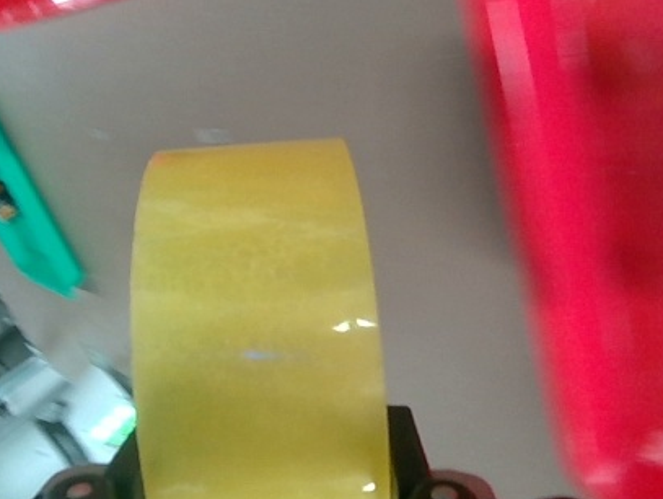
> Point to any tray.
x=647, y=189
